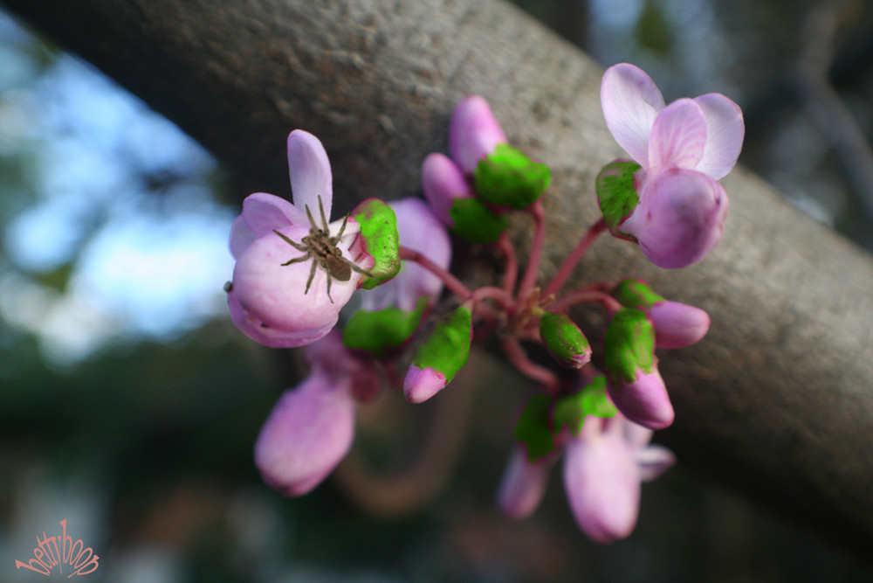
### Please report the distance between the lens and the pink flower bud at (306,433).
Its depth is about 5.4 cm.

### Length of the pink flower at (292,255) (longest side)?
Roughly 1.3 cm at its longest.

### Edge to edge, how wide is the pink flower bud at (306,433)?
The pink flower bud at (306,433): about 0.8 cm.

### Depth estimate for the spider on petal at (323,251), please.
3.6 cm or so.

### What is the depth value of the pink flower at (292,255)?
Close to 3.6 cm.

